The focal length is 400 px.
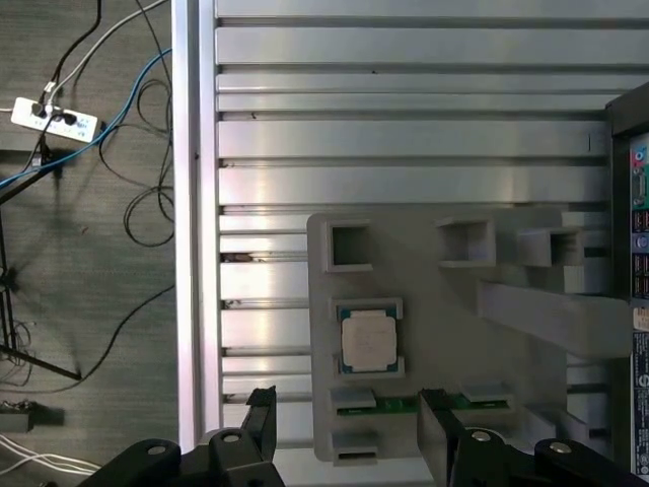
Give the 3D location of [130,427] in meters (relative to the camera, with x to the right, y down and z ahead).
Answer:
(-0.572, 0.528, 1.170)

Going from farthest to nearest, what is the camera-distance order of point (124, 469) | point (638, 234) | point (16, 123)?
point (16, 123)
point (638, 234)
point (124, 469)

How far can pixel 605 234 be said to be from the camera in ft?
1.137

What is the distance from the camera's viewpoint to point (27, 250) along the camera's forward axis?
1.149 metres

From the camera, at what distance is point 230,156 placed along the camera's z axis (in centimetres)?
33.7

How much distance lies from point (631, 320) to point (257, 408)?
190 millimetres

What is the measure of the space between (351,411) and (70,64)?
1314 millimetres

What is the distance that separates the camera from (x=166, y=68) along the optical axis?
1162mm

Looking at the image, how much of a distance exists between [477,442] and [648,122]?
1.036ft

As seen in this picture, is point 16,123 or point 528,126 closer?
point 528,126

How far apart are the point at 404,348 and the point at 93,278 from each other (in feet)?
3.623

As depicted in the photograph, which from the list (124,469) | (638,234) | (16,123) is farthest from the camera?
(16,123)

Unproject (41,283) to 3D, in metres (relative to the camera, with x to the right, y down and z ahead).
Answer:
(-0.822, 0.102, 1.152)

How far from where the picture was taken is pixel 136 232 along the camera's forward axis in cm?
116.2

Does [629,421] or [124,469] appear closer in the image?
[124,469]

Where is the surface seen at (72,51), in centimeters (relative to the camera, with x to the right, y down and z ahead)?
(-73.3, -57.4, 115.4)

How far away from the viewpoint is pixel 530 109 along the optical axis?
344 mm

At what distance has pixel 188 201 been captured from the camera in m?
0.334

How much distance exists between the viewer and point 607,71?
345 millimetres

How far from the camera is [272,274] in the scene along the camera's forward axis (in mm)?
338

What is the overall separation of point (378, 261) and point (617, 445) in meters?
0.254

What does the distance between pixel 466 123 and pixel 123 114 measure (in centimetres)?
111.6

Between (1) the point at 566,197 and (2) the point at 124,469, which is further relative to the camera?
(1) the point at 566,197
